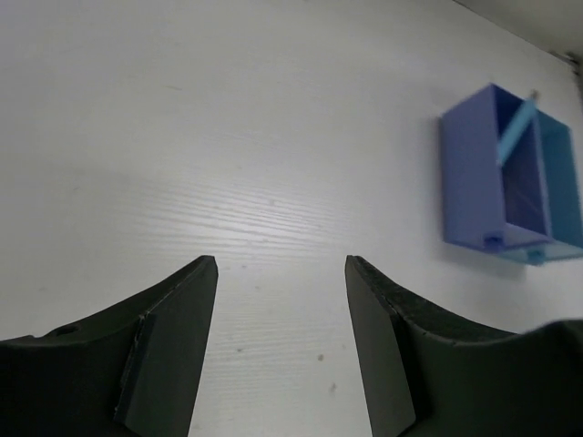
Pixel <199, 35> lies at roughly 31.6cm from the camera.
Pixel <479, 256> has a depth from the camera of 41.3cm.
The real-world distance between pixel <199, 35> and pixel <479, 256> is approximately 37.8cm.
